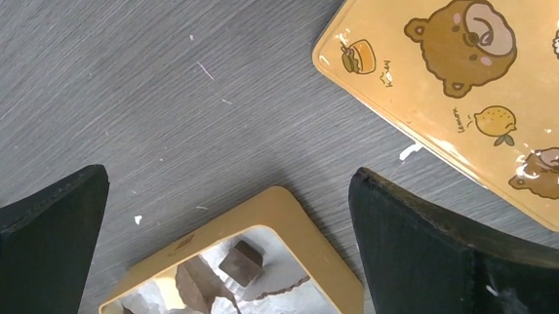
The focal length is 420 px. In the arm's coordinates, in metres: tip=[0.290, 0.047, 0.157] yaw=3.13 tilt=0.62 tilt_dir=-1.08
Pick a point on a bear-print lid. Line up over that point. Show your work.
Bear-print lid: pixel (486, 40)
Where the gripper would land: (300, 81)
Offset right in the image ≈ 0.102 m
Offset up in the image ≈ 0.034 m
Image right, in the arm's axes = (cos(yaw), sin(yaw)) = (cos(3.13), sin(3.13)) = (-1.000, 0.012)
Image up, in the arm's axes = (-sin(yaw), cos(yaw)) = (-0.012, -1.000)
Move = offset right * image right + offset up * image up = 0.102 * (-1.000, 0.012) + 0.034 * (-0.012, -1.000) = (-0.102, -0.033) m
New position = tip + move = (0.290, 0.047) + (-0.102, -0.033) = (0.188, 0.014) m
Distance to move = sqrt((-0.102)^2 + (-0.033)^2) = 0.107 m
Lined up to begin with (within 0.02 m)? 0.107 >= 0.02, so no
